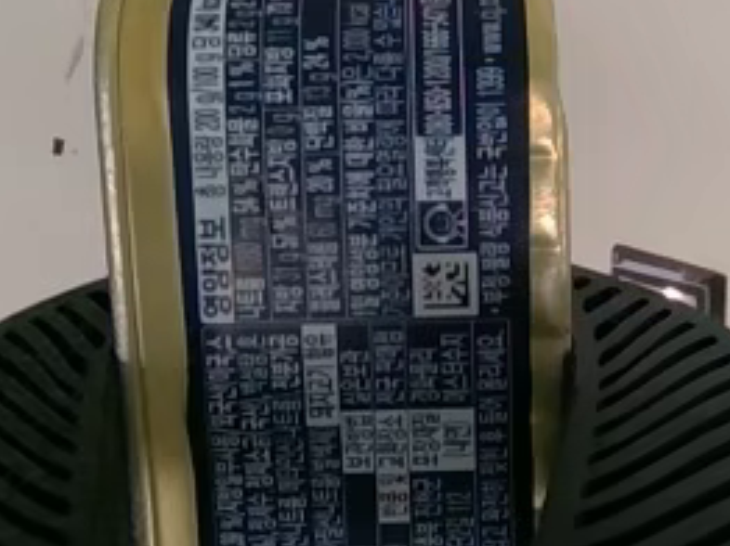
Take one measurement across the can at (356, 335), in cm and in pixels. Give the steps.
True size ~ 4.7 cm
Opposite edges: (121, 353), (569, 320)
Size in the image = sqrt((569 - 121)**2 + (353 - 320)**2) = 449 px
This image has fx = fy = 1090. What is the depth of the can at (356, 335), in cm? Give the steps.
Distance from the camera = focal length * true size / size in the image = 1090 * 4.7 / 449 = 11.4 cm
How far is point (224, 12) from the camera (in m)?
0.11
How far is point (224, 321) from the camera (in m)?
0.11
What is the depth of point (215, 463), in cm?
11.5
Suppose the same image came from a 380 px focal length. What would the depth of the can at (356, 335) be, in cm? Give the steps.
Distance from the camera = focal length * true size / size in the image = 380 * 4.7 / 449 = 4.0 cm
